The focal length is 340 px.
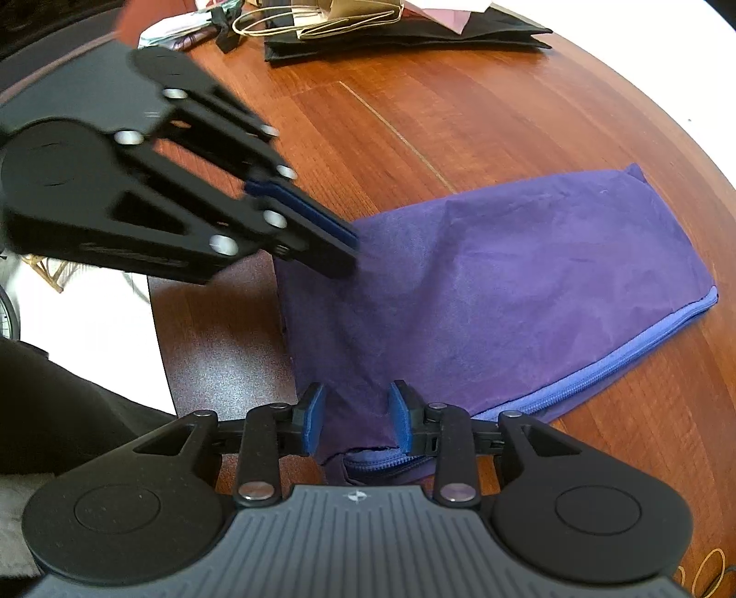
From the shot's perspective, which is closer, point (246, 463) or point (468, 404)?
point (246, 463)

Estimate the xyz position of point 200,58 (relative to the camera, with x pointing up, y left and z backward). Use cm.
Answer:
(38.8, 23.9, -38.5)

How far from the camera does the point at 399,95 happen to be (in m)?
0.287

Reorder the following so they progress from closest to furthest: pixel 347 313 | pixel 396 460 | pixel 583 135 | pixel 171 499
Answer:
1. pixel 171 499
2. pixel 396 460
3. pixel 347 313
4. pixel 583 135

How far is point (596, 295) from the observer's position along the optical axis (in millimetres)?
180

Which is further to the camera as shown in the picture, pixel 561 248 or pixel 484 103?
pixel 484 103

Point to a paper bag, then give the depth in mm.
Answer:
[349, 18], 286 mm

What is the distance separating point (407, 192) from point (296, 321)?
0.403ft

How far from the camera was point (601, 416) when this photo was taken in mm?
148

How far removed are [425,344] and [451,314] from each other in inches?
0.92

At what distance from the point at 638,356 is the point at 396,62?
0.376 m

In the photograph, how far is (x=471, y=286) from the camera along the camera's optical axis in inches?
7.47

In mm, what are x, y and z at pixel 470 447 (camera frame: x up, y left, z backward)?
(-32, -27, -71)

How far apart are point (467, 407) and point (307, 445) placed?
0.334 feet

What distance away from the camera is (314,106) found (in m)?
0.285

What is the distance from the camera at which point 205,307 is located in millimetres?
199

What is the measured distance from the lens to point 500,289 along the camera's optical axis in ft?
0.618

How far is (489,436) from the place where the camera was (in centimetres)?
8.2
